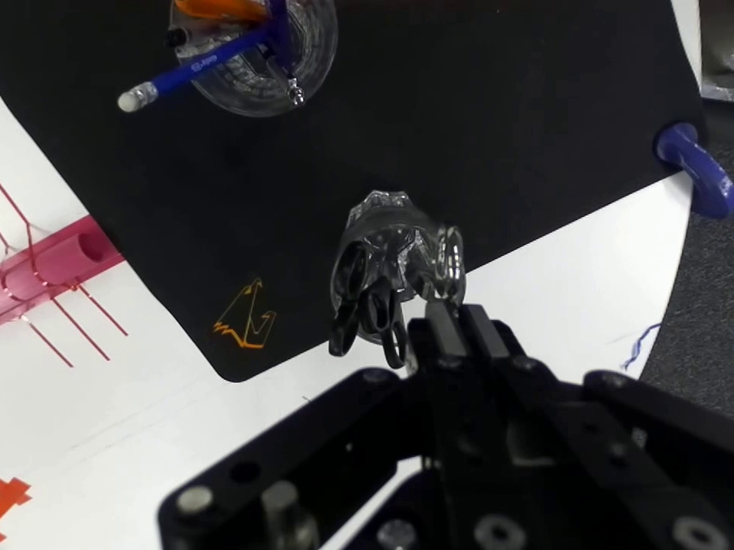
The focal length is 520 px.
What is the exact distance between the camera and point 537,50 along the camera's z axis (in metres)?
0.364

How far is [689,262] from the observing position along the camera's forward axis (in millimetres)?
1246

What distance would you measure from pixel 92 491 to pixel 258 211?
339 millimetres

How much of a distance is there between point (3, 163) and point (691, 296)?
138.7cm

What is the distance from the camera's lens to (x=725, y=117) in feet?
1.673

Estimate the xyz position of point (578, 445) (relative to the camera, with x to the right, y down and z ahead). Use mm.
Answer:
(37, 30, 93)

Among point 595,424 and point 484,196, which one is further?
point 484,196

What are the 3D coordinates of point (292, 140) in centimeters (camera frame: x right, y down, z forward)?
(-5.5, -9.9, 38.2)

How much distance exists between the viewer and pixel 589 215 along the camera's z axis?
1.353ft

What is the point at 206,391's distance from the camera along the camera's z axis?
46.7cm

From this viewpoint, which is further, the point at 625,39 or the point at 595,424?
the point at 625,39

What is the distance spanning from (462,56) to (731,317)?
1.278 m

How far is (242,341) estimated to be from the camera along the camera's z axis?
44.7 cm

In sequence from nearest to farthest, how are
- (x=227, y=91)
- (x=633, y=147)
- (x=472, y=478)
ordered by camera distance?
(x=472, y=478)
(x=227, y=91)
(x=633, y=147)

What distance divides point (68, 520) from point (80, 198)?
0.346 meters

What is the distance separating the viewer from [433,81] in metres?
0.370

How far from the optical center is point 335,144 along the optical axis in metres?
0.384

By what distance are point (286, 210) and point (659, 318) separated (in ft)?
1.069

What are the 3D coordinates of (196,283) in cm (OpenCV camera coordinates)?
(-14.0, 0.7, 42.4)

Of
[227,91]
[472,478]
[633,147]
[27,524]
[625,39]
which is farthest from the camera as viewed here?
[27,524]

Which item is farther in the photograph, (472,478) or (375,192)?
(375,192)

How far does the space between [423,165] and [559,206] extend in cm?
11.1

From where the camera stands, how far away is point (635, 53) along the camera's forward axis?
0.367m
